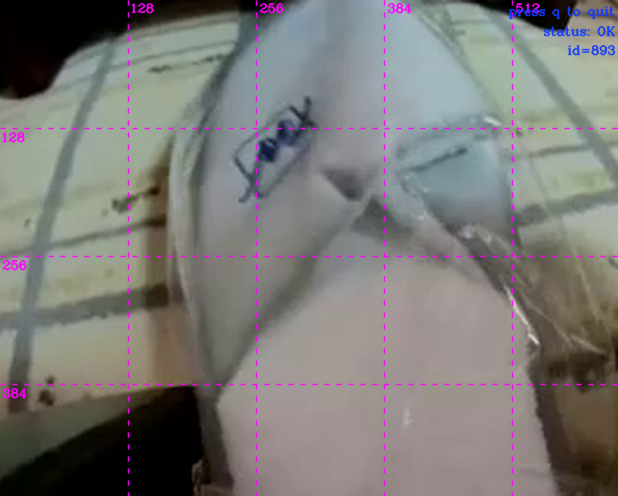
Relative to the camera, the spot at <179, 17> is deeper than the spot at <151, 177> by 85 mm.
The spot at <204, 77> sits 229 mm from the camera.
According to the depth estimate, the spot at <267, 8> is 268 mm from the camera.
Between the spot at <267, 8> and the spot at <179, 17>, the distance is 79 mm.
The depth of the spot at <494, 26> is 234 mm.
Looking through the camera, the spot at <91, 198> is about 192 mm away.
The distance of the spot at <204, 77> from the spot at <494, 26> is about 237 mm.
